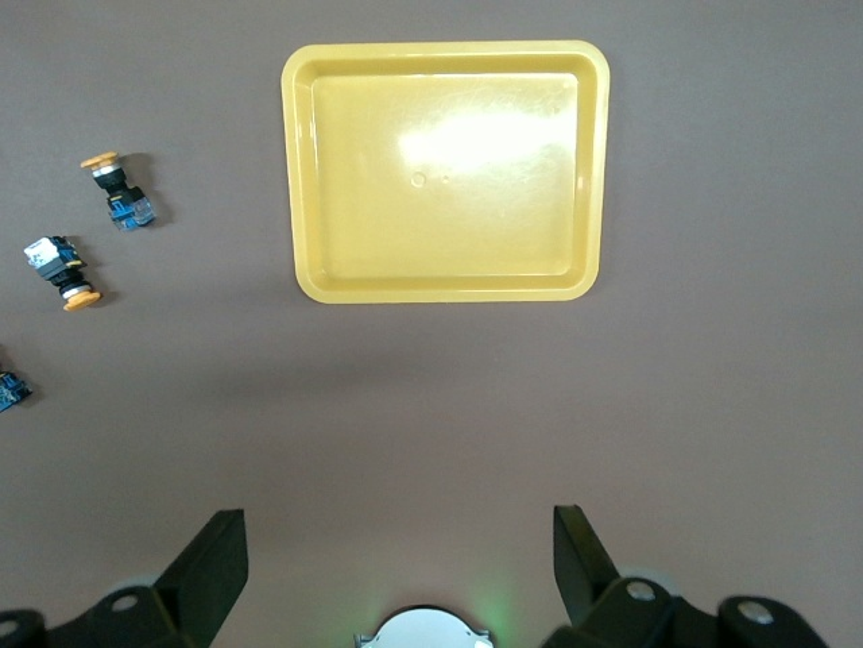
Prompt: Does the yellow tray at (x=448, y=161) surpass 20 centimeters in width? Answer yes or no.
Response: yes

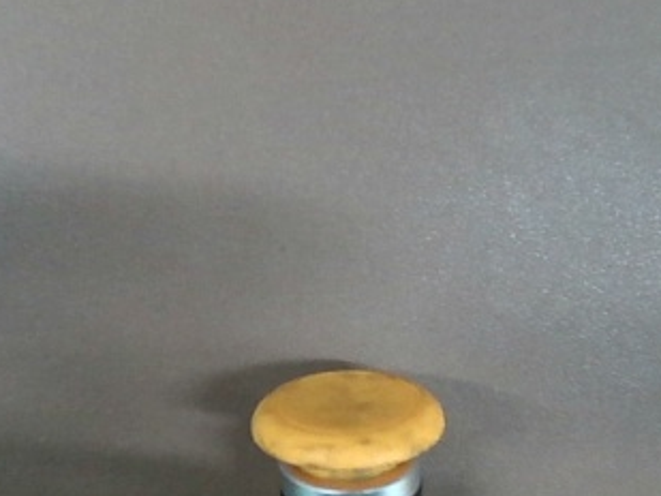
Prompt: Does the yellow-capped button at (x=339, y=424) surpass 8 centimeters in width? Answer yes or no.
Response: no

